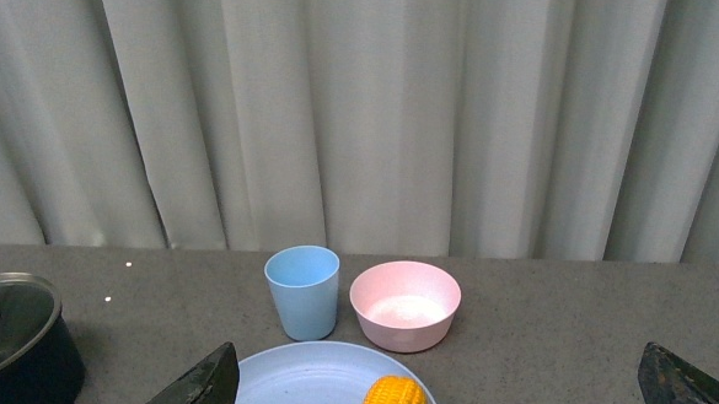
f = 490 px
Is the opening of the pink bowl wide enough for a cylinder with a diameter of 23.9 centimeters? no
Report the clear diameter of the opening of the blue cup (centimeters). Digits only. 6.9
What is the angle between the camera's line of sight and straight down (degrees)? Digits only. 64
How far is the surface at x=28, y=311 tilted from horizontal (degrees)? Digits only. 63
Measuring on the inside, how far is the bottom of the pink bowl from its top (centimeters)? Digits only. 4.2
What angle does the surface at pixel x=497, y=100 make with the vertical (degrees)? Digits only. 3
